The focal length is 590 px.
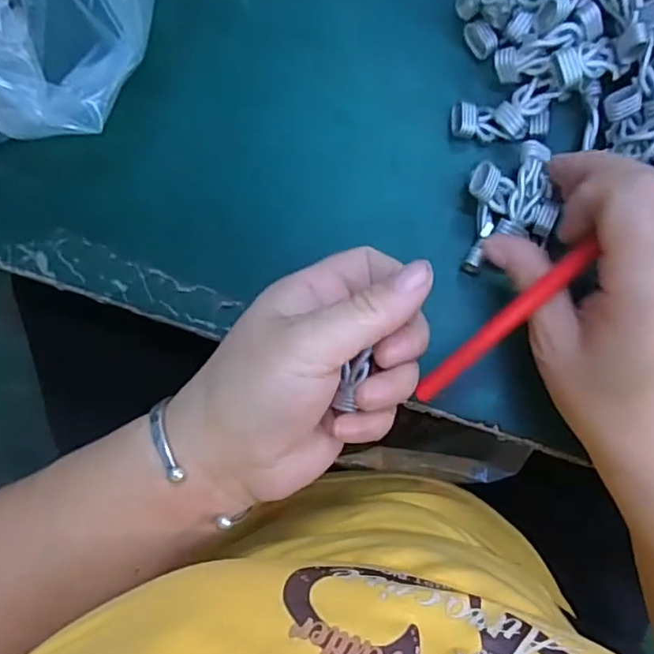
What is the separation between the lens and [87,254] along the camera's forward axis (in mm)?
303

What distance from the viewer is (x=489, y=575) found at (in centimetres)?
27.2

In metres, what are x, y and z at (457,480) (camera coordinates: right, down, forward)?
(0.107, 0.127, 0.462)

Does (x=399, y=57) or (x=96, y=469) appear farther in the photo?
(x=399, y=57)

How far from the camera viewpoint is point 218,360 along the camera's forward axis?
22.8cm

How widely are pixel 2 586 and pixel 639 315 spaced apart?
0.838 feet

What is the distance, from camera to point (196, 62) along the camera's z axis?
0.30 meters

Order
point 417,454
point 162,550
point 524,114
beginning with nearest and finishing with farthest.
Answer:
point 162,550 < point 524,114 < point 417,454

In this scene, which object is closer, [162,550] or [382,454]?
[162,550]

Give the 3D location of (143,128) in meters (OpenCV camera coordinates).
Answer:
(-0.077, -0.082, 0.294)

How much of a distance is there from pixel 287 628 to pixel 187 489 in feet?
0.22

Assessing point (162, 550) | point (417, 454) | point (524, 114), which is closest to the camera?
point (162, 550)

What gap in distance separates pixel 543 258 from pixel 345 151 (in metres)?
0.11

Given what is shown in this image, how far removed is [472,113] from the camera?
28.3cm

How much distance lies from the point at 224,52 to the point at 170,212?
0.245ft

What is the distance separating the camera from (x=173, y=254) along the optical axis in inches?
11.80

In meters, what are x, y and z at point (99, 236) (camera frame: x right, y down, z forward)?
(-0.102, -0.037, 0.303)

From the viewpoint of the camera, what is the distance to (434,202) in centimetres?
29.4

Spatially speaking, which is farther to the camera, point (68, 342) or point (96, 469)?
point (68, 342)

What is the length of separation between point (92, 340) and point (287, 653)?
35.9cm

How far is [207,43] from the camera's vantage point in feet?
0.99

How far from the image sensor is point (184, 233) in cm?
29.8

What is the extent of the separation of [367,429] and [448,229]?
109mm
